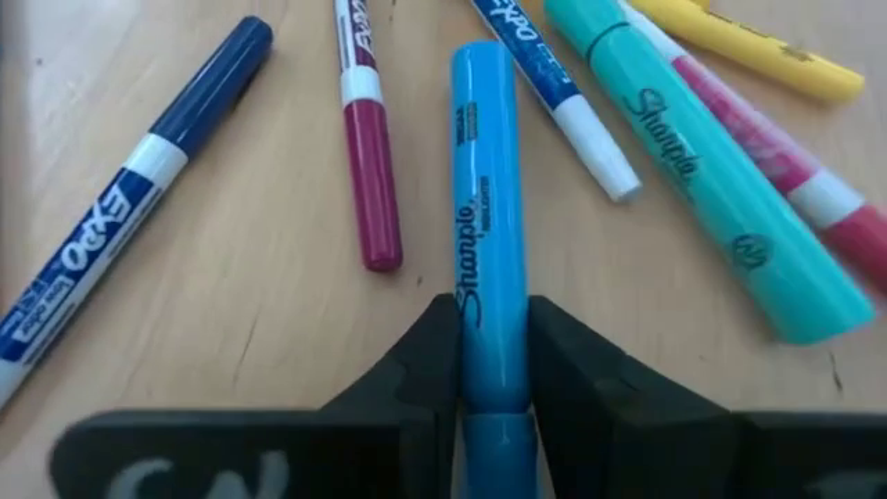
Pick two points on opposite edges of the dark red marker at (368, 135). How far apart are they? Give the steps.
True size ≈ 1.0 cm
Endpoints: (347, 138), (387, 133)
Size in the image = √((387 − 347)² + (138 − 133)²) = 40 px
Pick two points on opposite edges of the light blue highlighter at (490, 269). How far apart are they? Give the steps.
True size ≈ 1.5 cm
Endpoints: (455, 271), (524, 269)
Size in the image = √((524 − 455)² + (271 − 269)²) = 69 px
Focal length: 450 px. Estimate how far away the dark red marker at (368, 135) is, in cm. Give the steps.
Distance from the camera = focal length × true size / size in the image = 450 × 1.0 / 40 = 11.2 cm
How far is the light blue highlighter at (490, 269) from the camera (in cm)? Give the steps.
Distance from the camera = focal length × true size / size in the image = 450 × 1.5 / 69 = 9.8 cm
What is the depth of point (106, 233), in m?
0.104
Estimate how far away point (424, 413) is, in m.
0.057
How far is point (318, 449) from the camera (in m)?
0.034
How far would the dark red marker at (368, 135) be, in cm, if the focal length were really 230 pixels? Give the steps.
Distance from the camera = focal length × true size / size in the image = 230 × 1.0 / 40 = 5.8 cm
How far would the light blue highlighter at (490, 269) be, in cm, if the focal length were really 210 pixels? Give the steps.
Distance from the camera = focal length × true size / size in the image = 210 × 1.5 / 69 = 4.6 cm
